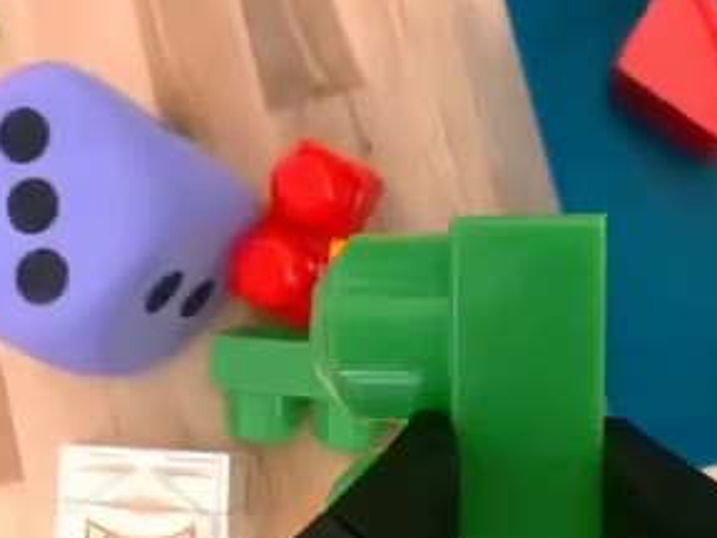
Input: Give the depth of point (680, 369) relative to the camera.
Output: 279 mm.
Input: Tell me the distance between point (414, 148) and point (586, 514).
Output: 230 mm.
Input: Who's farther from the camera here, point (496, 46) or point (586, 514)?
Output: Point (496, 46).
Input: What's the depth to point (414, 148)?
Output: 311 mm.
